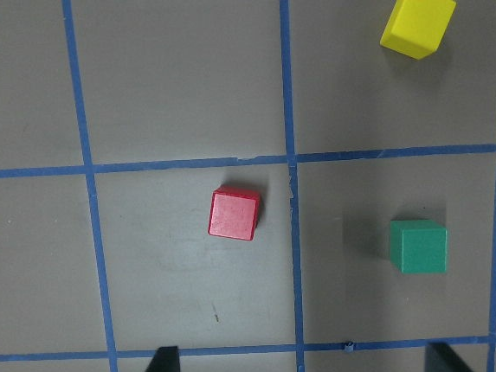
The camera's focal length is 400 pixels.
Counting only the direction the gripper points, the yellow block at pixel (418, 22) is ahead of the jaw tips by 26 centimeters.
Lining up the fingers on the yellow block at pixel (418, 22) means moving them 13 centimeters to the right and 21 centimeters up.
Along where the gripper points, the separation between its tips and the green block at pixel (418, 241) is 27 centimeters.
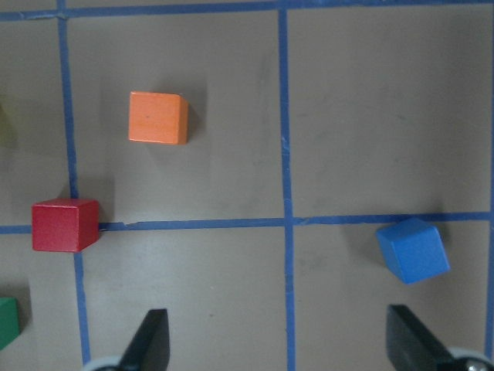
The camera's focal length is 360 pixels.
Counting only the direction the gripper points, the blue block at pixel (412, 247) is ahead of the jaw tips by 20 centimeters.
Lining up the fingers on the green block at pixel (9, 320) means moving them 29 centimeters to the left and 12 centimeters down.
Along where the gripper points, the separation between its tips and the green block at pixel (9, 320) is 24 centimeters.
